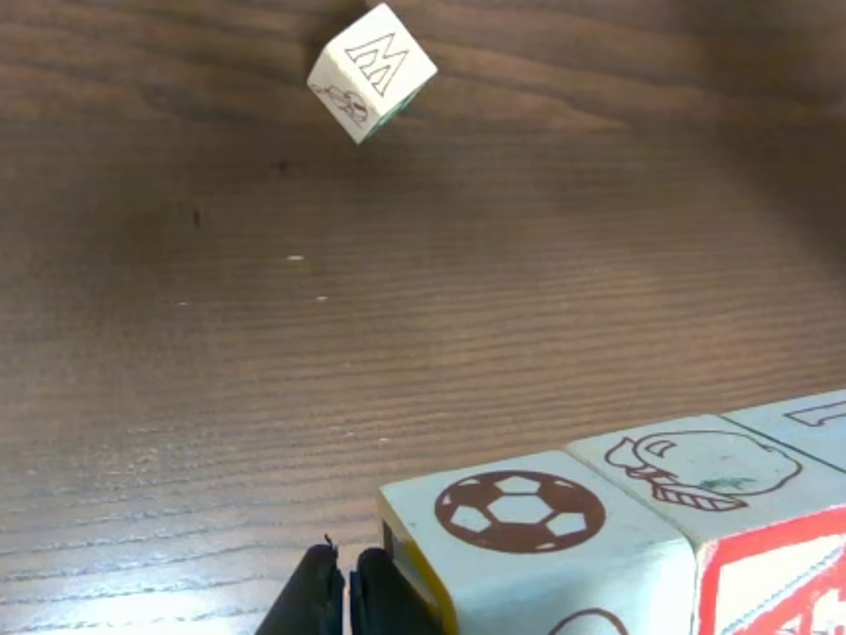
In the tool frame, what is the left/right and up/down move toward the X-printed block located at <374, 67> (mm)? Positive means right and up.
9, 65
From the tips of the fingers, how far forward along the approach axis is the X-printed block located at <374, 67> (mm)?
168
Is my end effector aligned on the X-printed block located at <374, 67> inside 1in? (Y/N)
N
